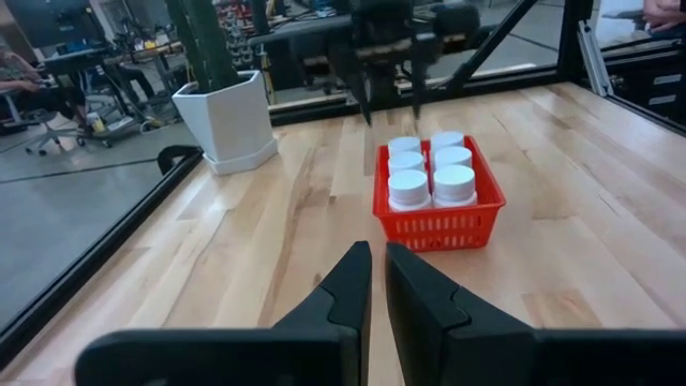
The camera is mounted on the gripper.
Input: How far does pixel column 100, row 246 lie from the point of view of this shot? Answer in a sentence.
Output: In this image, the depth of pixel column 100, row 246 is roughly 38.5 cm.
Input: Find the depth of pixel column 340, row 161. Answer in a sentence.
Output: Relative to the camera, pixel column 340, row 161 sits at a depth of 46.0 cm.
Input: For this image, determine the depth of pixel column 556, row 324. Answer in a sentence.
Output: Looking through the camera, pixel column 556, row 324 is about 21.8 cm away.
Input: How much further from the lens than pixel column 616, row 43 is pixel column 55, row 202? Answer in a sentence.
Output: Pixel column 55, row 202 is farther from the camera than pixel column 616, row 43 by 176.5 cm.
